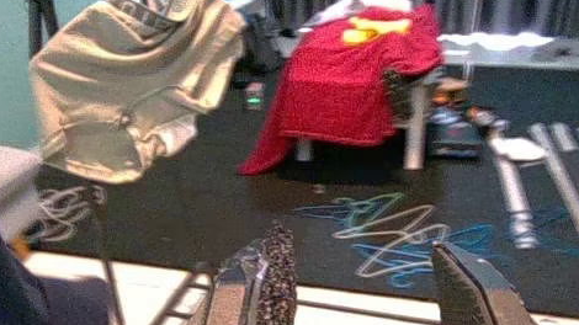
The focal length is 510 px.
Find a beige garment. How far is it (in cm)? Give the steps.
Pixel: (133, 75)
Edges: (72, 18), (193, 138)
Apparent size = √((193 − 72)² + (138 − 18)²) = 170 px
Physical size ≈ 22.2 cm
Distance from the camera = focal length × physical size ÷ apparent size = 510 × 22.2 ÷ 170 = 66.6 cm
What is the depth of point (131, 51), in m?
0.66
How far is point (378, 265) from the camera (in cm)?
138.3
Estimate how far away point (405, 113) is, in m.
1.56
